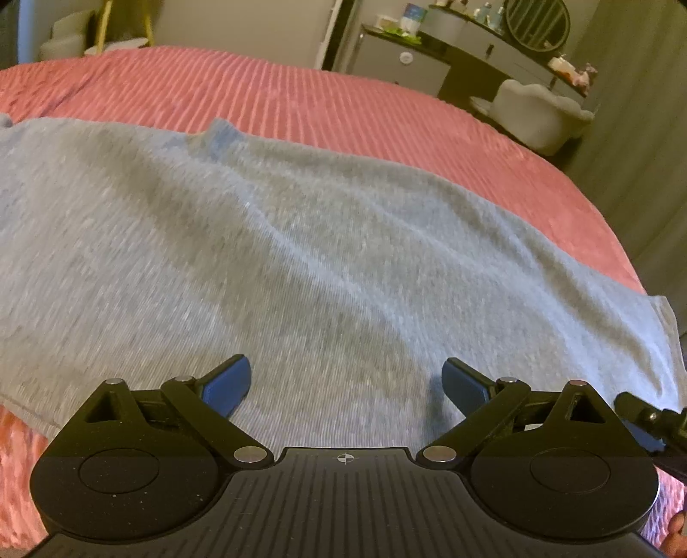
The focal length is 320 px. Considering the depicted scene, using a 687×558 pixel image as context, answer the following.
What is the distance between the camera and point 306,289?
0.544ft

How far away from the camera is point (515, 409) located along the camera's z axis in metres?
0.076

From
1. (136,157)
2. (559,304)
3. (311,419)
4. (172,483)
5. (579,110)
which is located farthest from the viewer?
(579,110)

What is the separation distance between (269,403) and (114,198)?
162mm

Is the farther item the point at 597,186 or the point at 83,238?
the point at 597,186

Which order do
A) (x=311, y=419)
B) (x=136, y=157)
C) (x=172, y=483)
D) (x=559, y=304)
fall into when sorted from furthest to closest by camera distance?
1. (x=559, y=304)
2. (x=136, y=157)
3. (x=311, y=419)
4. (x=172, y=483)

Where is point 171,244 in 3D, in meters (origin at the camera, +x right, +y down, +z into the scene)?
(-0.098, -0.022, 0.163)

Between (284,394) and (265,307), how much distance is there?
4.5 cm

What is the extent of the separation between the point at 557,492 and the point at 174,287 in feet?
0.575

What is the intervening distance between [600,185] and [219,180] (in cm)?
161.9

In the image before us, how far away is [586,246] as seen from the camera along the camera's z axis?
0.412 m

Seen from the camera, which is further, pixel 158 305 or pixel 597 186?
pixel 597 186

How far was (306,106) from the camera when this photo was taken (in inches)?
13.81

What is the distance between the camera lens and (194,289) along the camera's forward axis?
0.507ft

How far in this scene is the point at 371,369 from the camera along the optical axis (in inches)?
6.12

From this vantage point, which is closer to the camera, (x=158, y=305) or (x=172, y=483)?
(x=172, y=483)

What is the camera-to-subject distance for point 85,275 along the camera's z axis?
13.6 cm

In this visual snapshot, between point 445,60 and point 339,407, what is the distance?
4.880 ft

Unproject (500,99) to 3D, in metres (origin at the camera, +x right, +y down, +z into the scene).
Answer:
(0.674, -0.795, 1.102)

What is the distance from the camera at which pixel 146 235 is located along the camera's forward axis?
16.1 cm

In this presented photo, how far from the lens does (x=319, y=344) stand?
15.6 cm

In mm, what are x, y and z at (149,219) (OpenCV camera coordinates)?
(-118, -38, 166)
